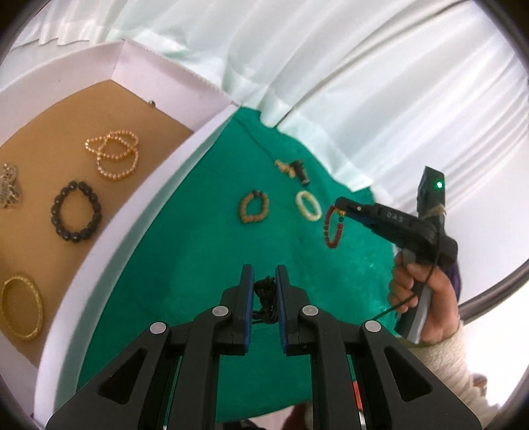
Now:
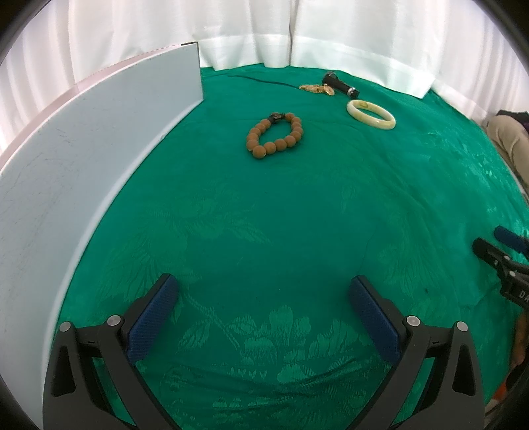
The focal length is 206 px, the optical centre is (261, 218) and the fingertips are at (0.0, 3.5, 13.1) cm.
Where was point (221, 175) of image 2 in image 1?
[224, 228]
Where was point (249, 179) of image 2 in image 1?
[237, 236]
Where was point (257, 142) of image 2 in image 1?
[245, 212]
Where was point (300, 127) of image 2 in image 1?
[267, 208]
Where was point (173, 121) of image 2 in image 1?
[196, 163]
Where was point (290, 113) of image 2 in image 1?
[265, 194]
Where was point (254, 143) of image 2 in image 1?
[243, 213]
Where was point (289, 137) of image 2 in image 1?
[260, 215]
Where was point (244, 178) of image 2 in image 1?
[235, 234]
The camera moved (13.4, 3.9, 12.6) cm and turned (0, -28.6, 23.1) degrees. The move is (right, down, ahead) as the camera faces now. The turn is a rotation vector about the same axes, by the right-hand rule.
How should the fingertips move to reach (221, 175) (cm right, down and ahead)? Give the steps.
Same point in image 1: (224, 228)
Lens distortion: small
Corrected for the turn = (224, 228) rotated by (0, 28.6, -23.1) degrees = (334, 221)
Parallax in x = 334 - 221 = 113 px
Pixels from centre = 334 - 261 = 73 px
Depth = (focal length · move right - pixels from centre · move ahead) / parallax = (206 · 13.4 - 73 · 12.6) / 113 = (2760.4 - 919.8) / 113 = 1840.6 / 113 = 16.3 cm
Right of the camera ≈ -3.3 cm
Down from the camera ≈ -3.6 cm
Offset = (right, down, depth) - fingertips = (-3.3, -3.6, 16.3) - (0.0, 3.5, 13.1) = (-3.3, -7.1, 3.2) cm
Would closing now pinch that exact spot? no
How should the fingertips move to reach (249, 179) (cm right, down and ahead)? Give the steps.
Same point in image 1: (237, 236)
Lens distortion: small
Corrected for the turn = (237, 236) rotated by (0, 28.6, -23.1) degrees = (351, 224)
Parallax in x = 351 - 249 = 102 px
Pixels from centre = 351 - 261 = 90 px
Depth = (focal length · move right - pixels from centre · move ahead) / parallax = (206 · 13.4 - 90 · 12.6) / 102 = (2760.4 - 1134) / 102 = 1626.4 / 102 = 15.9 cm
Right of the camera = (x - centre x) · depth / focal length = (249 - 261) · 15.9 / 206 = -0.9 cm
Down from the camera = (y - centre y) · depth / focal length = (179 - 218) · 15.9 / 206 = -3.0 cm
Offset = (right, down, depth) - fingertips = (-0.9, -3.0, 15.9) - (0.0, 3.5, 13.1) = (-0.9, -6.5, 2.8) cm
Would closing now pinch that exact spot? no
